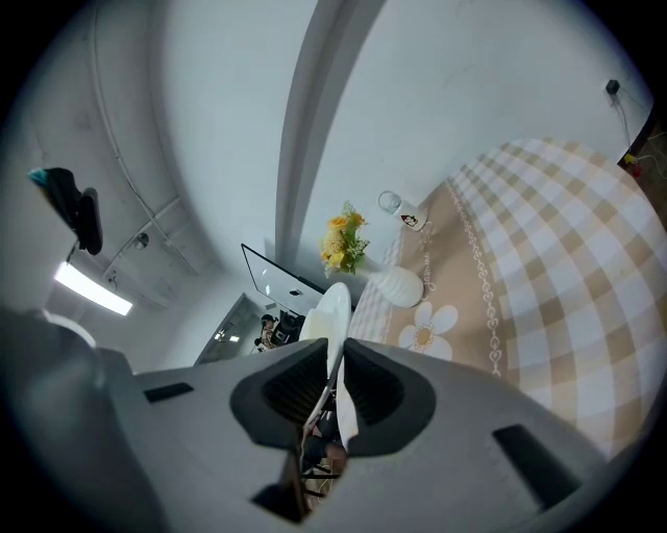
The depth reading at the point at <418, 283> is 15 inches.
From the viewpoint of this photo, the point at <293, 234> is 54 inches away.
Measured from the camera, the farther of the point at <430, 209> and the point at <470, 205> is the point at <430, 209>.
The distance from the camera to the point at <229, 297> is 109 inches.
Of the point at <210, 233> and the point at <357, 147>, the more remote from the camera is the point at <210, 233>.
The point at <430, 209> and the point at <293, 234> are 44 inches apart.
